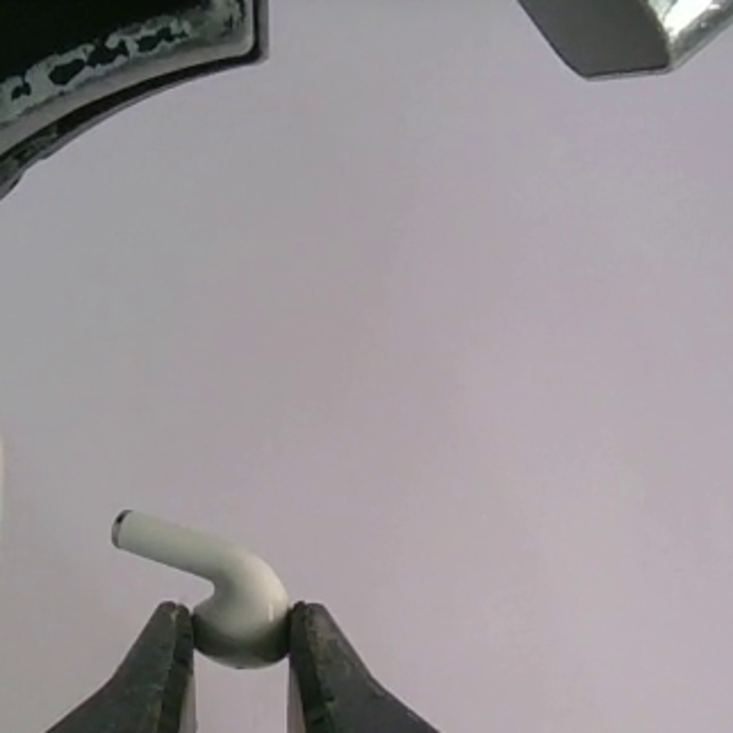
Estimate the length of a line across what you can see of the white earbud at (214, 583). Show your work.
Physical span: about 2.7 cm
Opposite edges: (163, 520), (276, 660)
Apparent span = sqrt((276 - 163)^2 + (660 - 520)^2) = 180 px
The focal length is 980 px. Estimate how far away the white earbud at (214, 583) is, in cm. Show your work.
Distance = focal length * physical span / apparent span = 980 * 2.7 / 180 = 14.7 cm
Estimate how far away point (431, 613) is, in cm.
76.1
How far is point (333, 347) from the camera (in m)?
0.801
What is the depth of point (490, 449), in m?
0.778
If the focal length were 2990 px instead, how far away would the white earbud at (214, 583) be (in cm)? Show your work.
Distance = focal length * physical span / apparent span = 2990 * 2.7 / 180 = 44.9 cm
